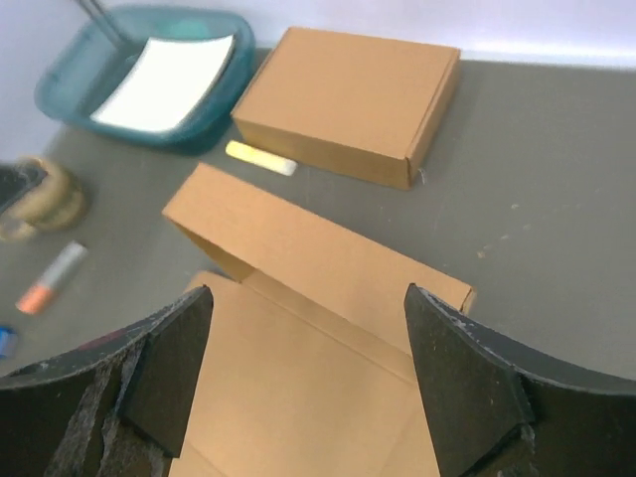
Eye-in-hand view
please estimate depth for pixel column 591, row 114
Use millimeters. 479 millimeters
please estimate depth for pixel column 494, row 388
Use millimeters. 78 millimeters
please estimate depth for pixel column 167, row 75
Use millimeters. 658 millimeters
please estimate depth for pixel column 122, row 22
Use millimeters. 723 millimeters
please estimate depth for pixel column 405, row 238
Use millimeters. 470 millimeters
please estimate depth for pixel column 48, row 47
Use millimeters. 719 millimeters
